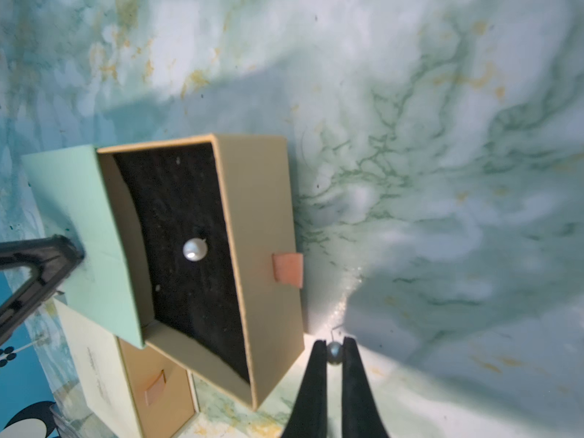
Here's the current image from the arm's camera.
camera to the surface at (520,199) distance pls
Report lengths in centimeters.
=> Its depth is about 5.9 centimeters.
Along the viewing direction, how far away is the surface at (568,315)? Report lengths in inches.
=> It's roughly 2.3 inches from the lens.
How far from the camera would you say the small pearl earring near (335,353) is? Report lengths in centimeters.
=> Close to 8.9 centimeters.
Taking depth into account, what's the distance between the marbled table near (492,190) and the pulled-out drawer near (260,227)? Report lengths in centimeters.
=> That's roughly 6.9 centimeters.
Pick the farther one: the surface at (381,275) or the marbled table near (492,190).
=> That's the surface at (381,275).
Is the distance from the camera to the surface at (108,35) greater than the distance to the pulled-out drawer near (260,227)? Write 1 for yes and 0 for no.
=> 1
